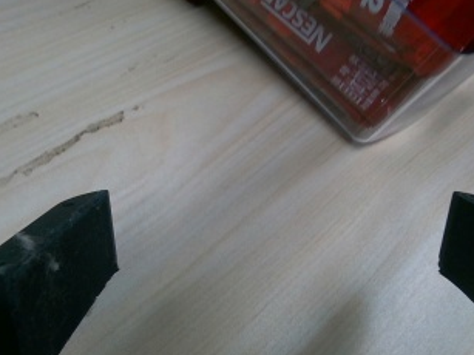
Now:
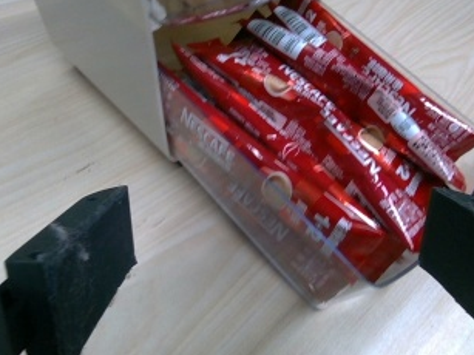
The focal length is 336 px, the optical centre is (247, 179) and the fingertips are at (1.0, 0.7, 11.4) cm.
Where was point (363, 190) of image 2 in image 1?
out of view
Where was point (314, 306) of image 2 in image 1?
[357, 142]
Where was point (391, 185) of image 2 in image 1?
out of view
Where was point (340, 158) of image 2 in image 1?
out of view
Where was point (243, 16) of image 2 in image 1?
out of view
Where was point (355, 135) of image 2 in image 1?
out of view
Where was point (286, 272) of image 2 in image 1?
[325, 103]
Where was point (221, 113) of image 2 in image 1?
out of view
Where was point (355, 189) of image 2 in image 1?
out of view
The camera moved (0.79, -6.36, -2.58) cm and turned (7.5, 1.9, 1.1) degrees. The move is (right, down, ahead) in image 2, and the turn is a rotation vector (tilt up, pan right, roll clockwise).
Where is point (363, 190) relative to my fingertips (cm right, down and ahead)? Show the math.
In image 1: out of view, so can't triangulate
Depth by eye ≈ 14.4 cm
Right of the camera = (x − centre x) × depth / focal length = (363 − 247) × 14.4 / 336 = 5.0 cm
Down from the camera = (y − centre y) × depth / focal length = (190 − 179) × 14.4 / 336 = 0.5 cm
Offset = (right, down, depth) − fingertips = (5.0, 0.5, 14.4) − (1.0, 0.7, 11.4) = (4.0, -0.2, 3.0) cm
Between the fingers? no
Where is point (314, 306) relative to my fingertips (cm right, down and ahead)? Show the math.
In image 1: (357, 142)
Lens distortion: small
Without the rotation = (357, 142) rotated by (-7.5, -1.9, -1.1) degrees = (344, 184)
Shift in y = 184 − 306 = -122 px
Pixels from centre = 184 − 179 = 5 px
Depth = (focal length × move down − pixels from centre × move ahead) / shift = (336 × (-6.36) − 5 × (-2.58)) / (-122) = (-2136.96 − (-12.9)) / (-122) = -2124.06 / (-122) = 17.4 cm
Right of the camera = (x − centre x) × depth / focal length = (314 − 247) × 17.4 / 336 = 3.5 cm
Down from the camera = (y − centre y) × depth / focal length = (306 − 179) × 17.4 / 336 = 6.6 cm
Offset = (right, down, depth) − fingertips = (3.5, 6.6, 17.4) − (1.0, 0.7, 11.4) = (2.5, 5.9, 6.0) cm
Between the fingers? no
